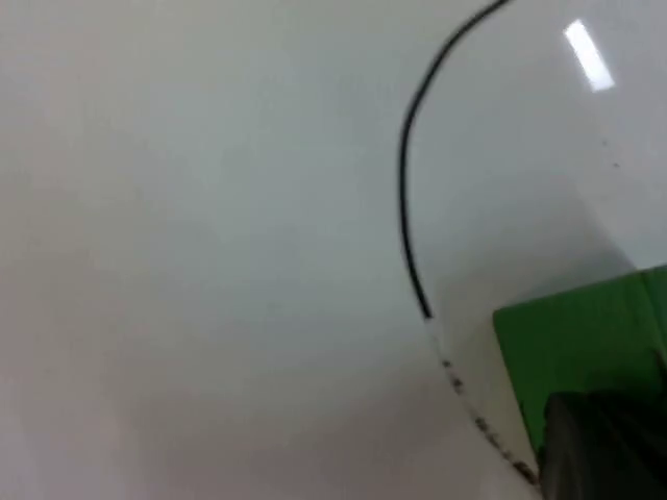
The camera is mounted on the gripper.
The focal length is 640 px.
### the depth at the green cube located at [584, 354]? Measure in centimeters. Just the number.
12.5

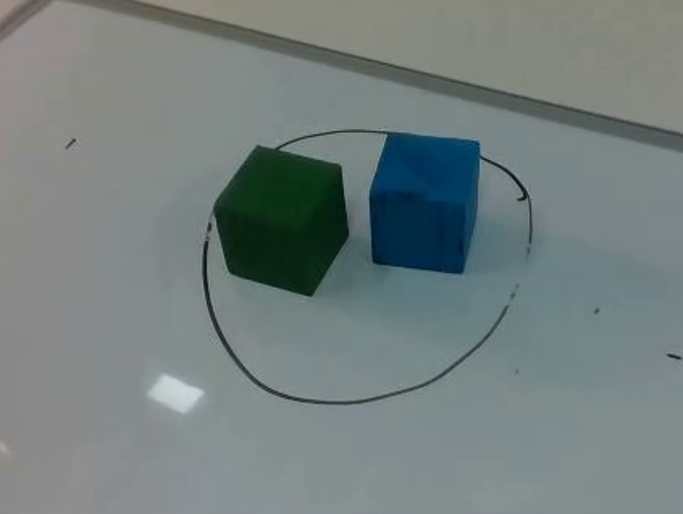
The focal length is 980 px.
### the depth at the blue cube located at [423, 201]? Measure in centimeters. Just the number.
47.5

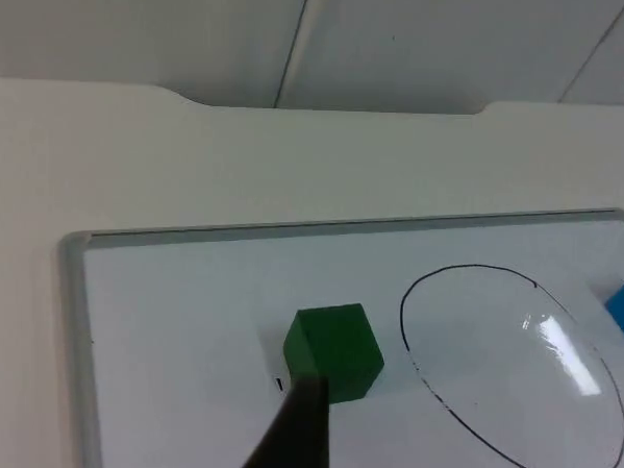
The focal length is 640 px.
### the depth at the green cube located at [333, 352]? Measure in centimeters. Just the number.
41.5

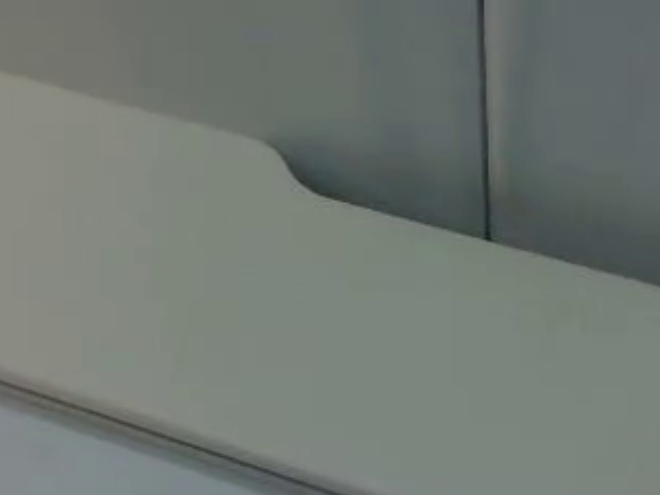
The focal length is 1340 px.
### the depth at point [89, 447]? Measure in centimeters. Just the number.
62.2

